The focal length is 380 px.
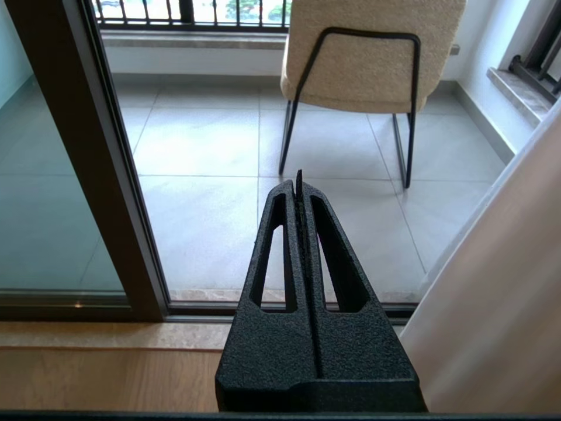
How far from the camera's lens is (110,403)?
0.99 meters

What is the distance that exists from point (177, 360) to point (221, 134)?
4.094 feet

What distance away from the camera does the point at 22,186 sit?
77.3cm

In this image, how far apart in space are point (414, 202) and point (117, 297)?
1.25 m

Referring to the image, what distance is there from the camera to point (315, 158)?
187.8 cm

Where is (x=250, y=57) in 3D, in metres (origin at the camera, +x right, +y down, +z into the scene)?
(-0.178, -0.901, 2.252)

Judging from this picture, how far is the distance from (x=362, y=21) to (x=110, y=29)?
160.9cm

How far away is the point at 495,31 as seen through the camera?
6.603 ft

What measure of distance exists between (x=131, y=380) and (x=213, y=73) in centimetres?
182.3

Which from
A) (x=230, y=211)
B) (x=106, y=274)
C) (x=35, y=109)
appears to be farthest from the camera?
(x=230, y=211)

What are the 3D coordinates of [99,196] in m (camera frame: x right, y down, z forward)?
(-0.380, -0.030, 0.780)

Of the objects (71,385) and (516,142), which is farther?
(516,142)

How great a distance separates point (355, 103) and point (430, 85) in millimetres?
275

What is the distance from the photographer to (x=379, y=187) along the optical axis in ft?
5.73

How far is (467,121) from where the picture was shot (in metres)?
2.21

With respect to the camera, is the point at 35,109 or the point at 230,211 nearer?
the point at 35,109

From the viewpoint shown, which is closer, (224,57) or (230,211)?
(230,211)

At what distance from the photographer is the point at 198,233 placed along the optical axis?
1482mm

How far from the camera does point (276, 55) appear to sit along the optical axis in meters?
2.25

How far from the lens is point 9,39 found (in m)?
0.56

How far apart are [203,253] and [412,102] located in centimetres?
98.7

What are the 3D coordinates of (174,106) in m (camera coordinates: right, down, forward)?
(-0.613, -0.595, 2.171)

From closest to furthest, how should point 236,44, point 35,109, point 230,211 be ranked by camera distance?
point 35,109 < point 230,211 < point 236,44
